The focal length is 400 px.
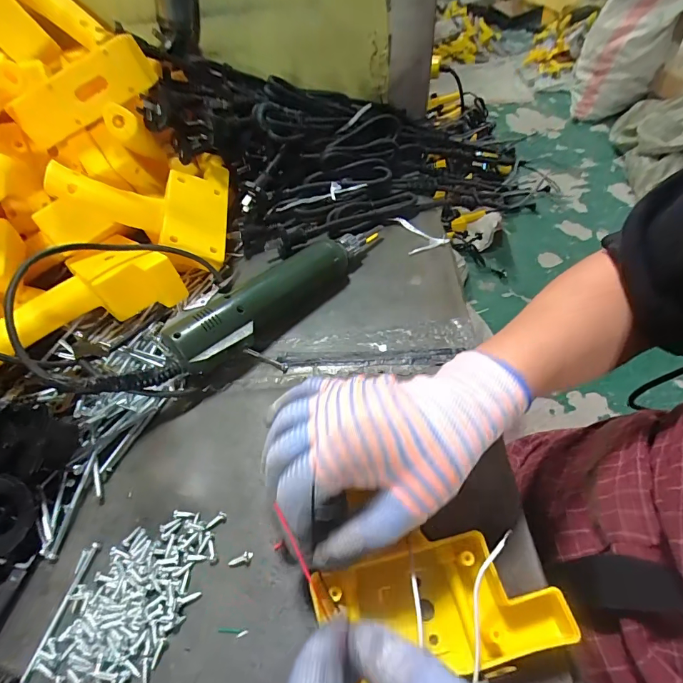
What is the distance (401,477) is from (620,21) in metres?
2.877

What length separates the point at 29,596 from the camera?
0.823 feet

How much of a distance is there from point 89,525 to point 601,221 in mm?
1949

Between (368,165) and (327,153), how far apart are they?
5.1 cm

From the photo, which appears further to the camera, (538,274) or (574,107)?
(574,107)

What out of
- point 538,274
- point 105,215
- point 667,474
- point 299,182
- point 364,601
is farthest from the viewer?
point 538,274

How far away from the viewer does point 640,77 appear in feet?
6.847

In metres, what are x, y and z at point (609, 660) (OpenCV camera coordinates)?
(0.170, 0.203, 0.257)

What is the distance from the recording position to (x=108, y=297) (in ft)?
1.144

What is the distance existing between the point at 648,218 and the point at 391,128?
333mm

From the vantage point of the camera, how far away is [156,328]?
1.224 feet

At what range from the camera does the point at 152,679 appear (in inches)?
8.58

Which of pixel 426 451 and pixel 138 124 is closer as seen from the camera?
pixel 426 451

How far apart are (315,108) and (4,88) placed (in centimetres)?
31.2

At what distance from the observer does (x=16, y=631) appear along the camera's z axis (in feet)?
0.781

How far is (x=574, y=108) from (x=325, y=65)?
2.229m

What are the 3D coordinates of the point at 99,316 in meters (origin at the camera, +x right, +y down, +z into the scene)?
(-0.233, -0.024, 0.389)

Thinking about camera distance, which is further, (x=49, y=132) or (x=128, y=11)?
(x=128, y=11)

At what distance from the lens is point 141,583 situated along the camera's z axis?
24.4cm

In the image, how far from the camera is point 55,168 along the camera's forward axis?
0.359 meters

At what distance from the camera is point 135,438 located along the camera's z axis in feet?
1.015

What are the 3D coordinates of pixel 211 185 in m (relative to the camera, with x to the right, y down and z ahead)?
(-0.138, -0.166, 0.430)

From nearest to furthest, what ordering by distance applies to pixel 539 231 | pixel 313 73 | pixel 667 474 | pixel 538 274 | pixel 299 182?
pixel 667 474 → pixel 299 182 → pixel 313 73 → pixel 538 274 → pixel 539 231
